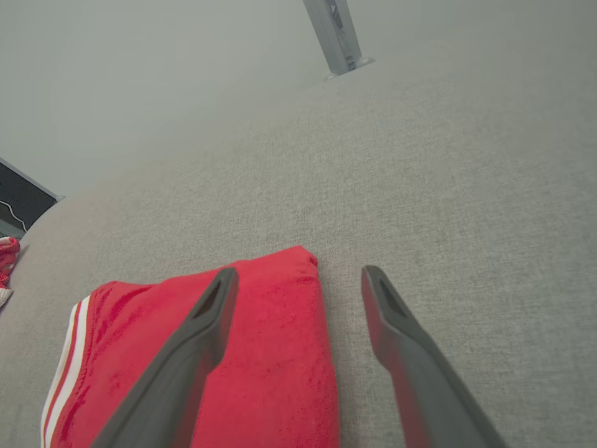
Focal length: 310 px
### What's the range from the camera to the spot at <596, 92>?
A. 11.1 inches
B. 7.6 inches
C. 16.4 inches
B

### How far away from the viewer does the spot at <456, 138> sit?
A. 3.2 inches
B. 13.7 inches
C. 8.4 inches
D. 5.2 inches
C

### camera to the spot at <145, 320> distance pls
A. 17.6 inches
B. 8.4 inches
B

